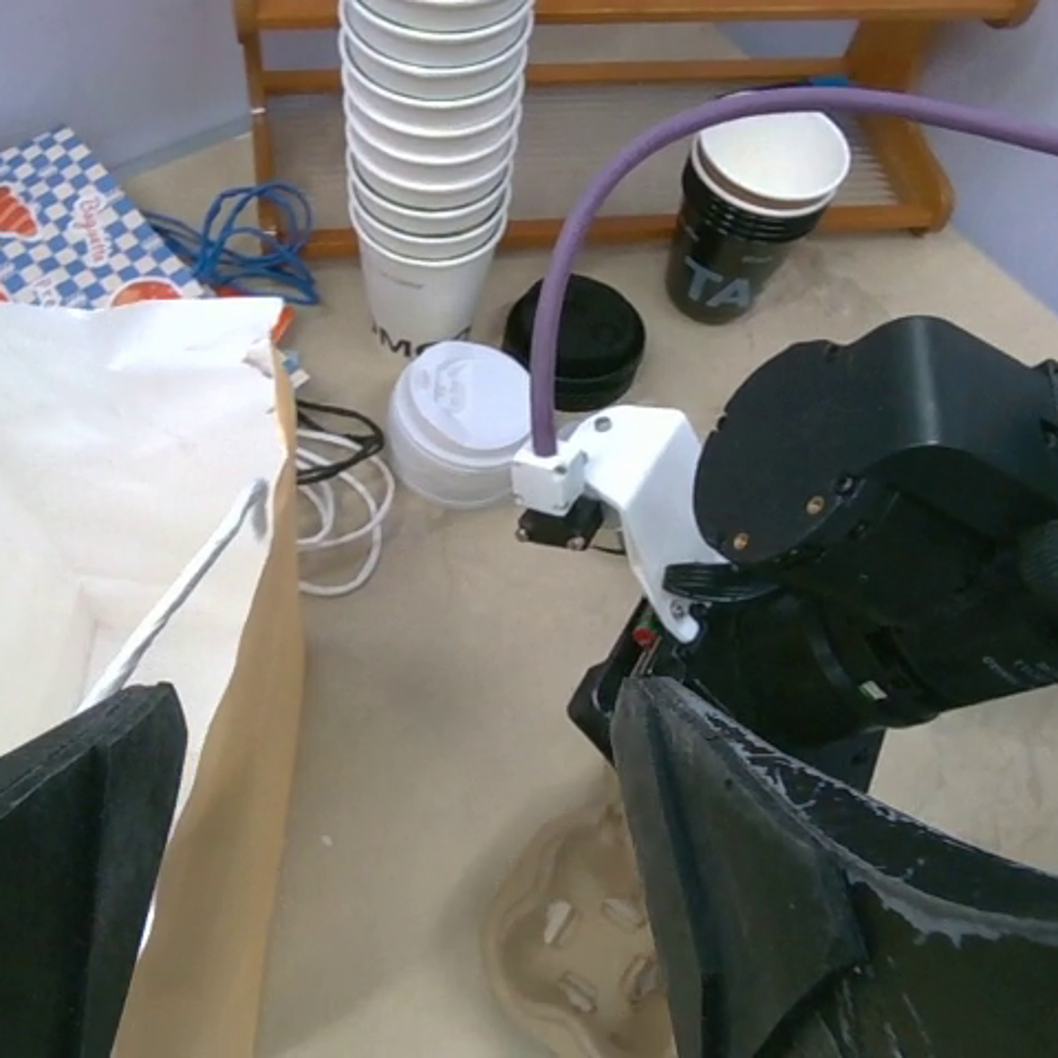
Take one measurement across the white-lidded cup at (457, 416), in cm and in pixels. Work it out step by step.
Real size: about 9.7 cm
Endpoints: (457, 342), (457, 508)
Size in pixels = 508 - 342 = 166 px
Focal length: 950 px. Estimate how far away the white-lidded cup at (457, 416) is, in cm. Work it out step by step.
Distance = focal length * real size / size in pixels = 950 * 9.7 / 166 = 55.5 cm
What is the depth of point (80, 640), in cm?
47.9
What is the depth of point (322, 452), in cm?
57.5
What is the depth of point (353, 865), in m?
0.468
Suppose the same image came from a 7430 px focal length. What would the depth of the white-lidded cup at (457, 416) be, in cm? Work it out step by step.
Distance = focal length * real size / size in pixels = 7430 * 9.7 / 166 = 434.2 cm
